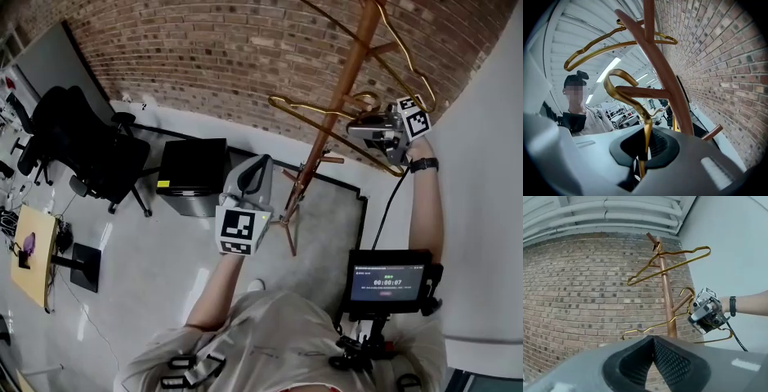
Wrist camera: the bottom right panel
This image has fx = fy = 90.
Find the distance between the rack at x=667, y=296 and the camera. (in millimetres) 319
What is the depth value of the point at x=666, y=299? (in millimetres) 319
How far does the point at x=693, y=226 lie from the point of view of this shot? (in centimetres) 89.9
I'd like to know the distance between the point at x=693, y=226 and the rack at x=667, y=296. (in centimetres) 119.5
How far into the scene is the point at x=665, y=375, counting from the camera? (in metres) 0.072
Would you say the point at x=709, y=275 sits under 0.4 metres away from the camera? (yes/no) No.
